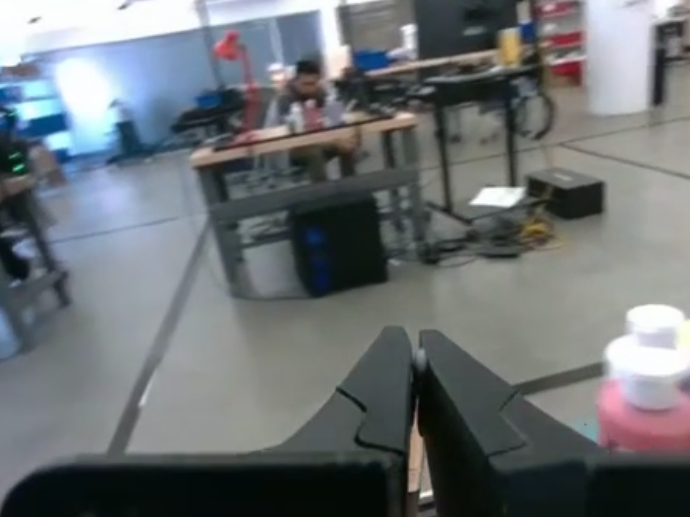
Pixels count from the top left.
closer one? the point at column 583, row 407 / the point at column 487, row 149 The point at column 583, row 407 is nearer the lens.
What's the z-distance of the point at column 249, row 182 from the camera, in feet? Somewhere near 9.4 feet.
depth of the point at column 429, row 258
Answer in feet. Somewhere near 9.4 feet.
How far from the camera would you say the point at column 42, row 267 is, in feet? Looks like 10.7 feet.
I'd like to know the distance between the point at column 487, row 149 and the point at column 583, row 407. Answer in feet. About 11.7 feet.
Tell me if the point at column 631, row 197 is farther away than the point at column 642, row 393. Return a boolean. True
